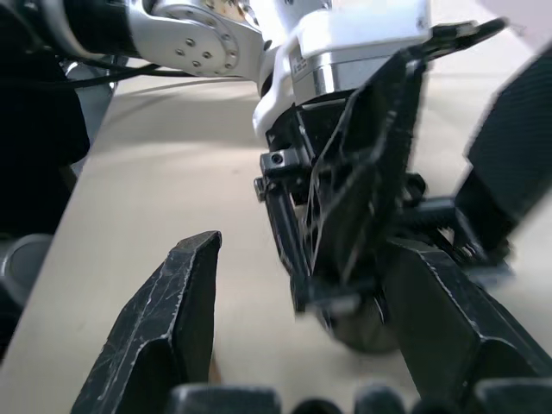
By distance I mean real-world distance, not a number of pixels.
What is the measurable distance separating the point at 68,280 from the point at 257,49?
174 mm

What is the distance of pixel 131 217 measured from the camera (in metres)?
0.21

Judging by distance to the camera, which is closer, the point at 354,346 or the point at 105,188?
the point at 354,346

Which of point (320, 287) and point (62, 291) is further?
point (62, 291)

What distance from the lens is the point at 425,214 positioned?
4.70 inches

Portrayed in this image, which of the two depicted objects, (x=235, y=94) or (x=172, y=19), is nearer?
(x=172, y=19)

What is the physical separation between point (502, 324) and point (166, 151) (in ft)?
0.76

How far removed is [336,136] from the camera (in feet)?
0.28

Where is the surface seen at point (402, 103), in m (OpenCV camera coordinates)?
(0.022, -0.019, 0.062)

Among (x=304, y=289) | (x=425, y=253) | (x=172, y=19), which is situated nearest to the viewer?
(x=425, y=253)

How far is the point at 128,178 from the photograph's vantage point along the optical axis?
230mm

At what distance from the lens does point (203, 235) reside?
9.0 cm

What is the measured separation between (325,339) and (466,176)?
92mm

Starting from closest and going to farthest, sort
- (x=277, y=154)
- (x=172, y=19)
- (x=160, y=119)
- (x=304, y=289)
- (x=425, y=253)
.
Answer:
(x=425, y=253) < (x=304, y=289) < (x=277, y=154) < (x=172, y=19) < (x=160, y=119)

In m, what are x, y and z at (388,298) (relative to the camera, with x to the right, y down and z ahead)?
(0.028, 0.024, 0.086)

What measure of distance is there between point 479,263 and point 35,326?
19.7 centimetres

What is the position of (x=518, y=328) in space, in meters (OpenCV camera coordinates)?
(0.043, 0.022, 0.061)

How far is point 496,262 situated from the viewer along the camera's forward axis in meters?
0.11

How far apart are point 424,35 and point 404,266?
0.08 m

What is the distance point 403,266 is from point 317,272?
0.093 ft

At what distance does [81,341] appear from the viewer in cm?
15.8

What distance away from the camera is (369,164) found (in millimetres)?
72

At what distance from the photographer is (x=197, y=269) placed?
0.236ft
